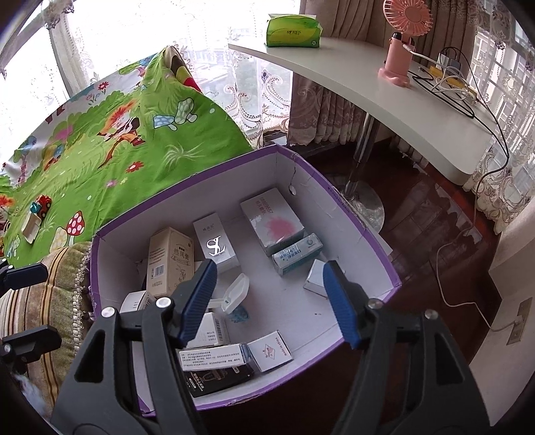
[request] In standard image coordinates, is the x value of the tan carton @ (169, 258) less than half the image width?
[1] no
[2] yes
[reply] 2
[request] If you stood in front of the camera, facing it, which way, left or right, would you turn your head to look straight at the purple-rimmed cardboard box @ (187, 181)?
[1] left
[2] right
[reply] 2
[request] If a spotlight crossed the photo starting at the left edge, would it light the purple-rimmed cardboard box @ (187, 181) before or after lighting the centre?
[1] after
[2] before
[reply] 2
